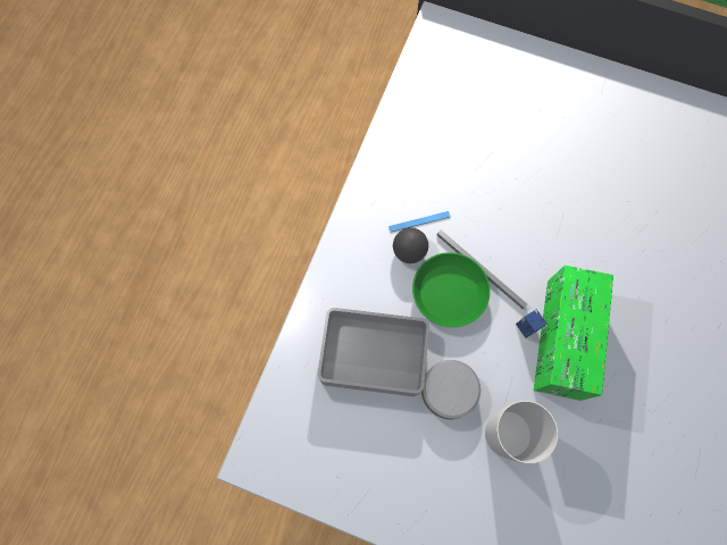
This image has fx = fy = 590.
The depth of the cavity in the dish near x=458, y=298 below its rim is 2.1cm.
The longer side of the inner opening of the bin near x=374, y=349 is 14.5cm.
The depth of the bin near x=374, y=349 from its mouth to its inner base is 4.6cm.
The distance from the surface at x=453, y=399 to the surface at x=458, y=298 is 16.2cm.
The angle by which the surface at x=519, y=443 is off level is 1°.
